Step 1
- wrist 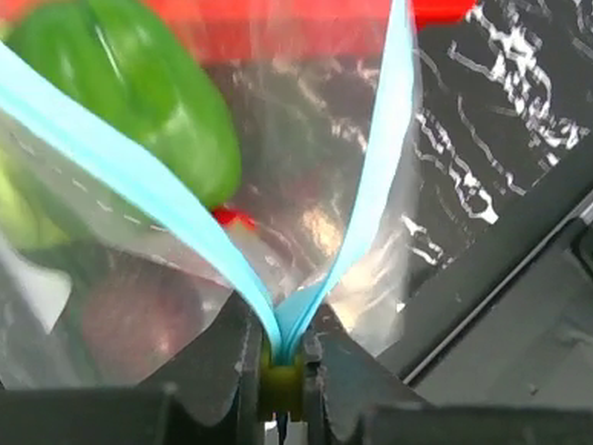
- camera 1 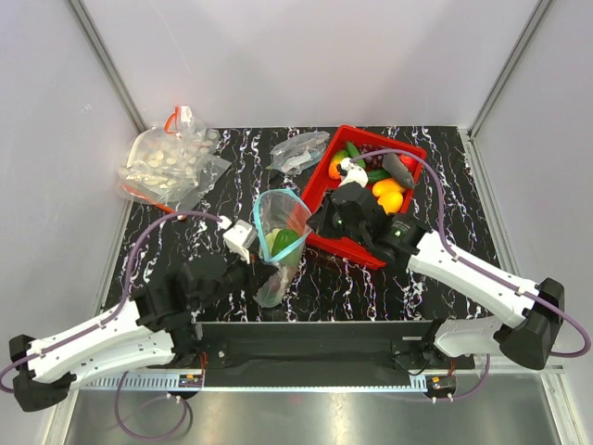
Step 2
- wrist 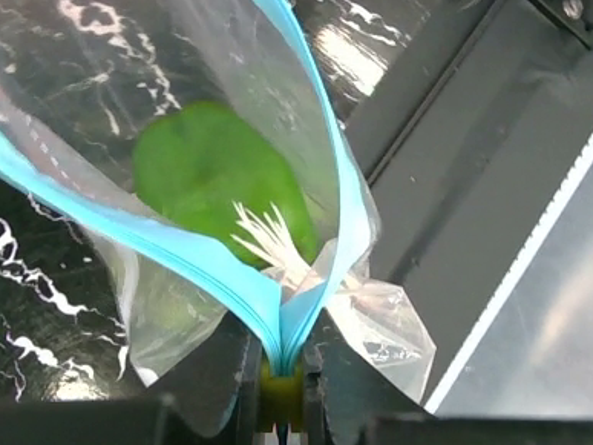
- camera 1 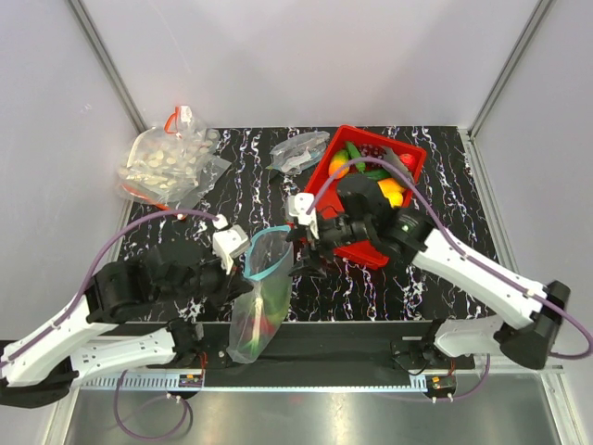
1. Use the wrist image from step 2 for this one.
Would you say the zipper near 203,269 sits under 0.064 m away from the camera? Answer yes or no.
No
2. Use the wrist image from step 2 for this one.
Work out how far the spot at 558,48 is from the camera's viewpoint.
Close to 0.465 m.
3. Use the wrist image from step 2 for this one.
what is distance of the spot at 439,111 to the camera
It's 0.440 m away.
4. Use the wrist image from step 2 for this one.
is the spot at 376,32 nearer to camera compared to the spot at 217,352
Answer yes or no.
No
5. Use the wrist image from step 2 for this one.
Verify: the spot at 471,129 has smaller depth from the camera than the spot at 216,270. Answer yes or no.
No
